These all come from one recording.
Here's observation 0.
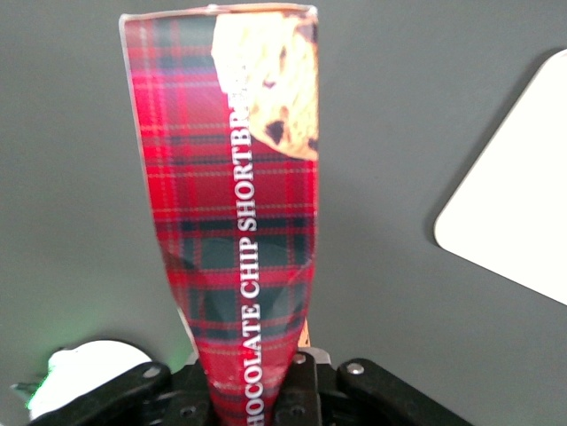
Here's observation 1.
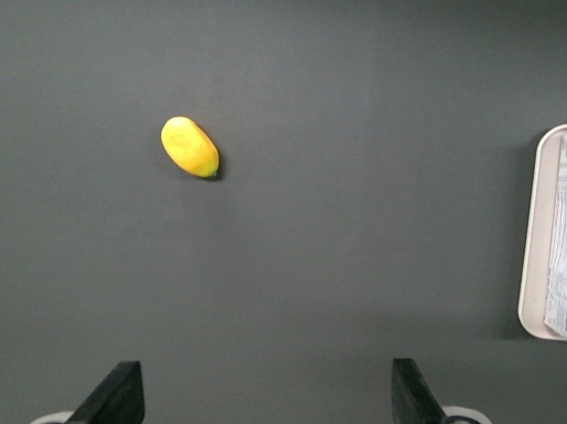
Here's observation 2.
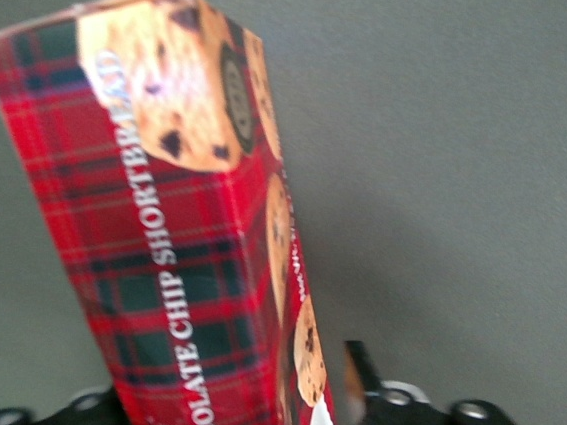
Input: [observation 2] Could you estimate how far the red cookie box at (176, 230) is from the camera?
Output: 7.4 cm
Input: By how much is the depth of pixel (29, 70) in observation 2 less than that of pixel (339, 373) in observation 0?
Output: 4.2 cm
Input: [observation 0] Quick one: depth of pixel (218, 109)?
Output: 6.6 cm
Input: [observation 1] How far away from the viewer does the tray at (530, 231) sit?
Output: 53.1 cm
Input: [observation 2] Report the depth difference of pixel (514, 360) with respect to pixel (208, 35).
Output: 10.9 cm
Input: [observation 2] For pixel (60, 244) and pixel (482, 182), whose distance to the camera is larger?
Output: pixel (482, 182)
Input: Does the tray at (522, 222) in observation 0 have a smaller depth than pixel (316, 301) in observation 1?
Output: yep
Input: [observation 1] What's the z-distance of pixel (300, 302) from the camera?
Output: 56.5 cm
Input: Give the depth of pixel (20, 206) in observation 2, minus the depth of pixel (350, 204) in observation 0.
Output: -26.7 cm
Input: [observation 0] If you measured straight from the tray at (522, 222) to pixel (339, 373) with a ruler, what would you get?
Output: 44.5 cm
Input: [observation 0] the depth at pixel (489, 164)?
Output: 41.4 cm
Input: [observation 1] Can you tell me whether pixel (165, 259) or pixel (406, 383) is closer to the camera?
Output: pixel (406, 383)
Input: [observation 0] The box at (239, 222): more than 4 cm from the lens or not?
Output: yep
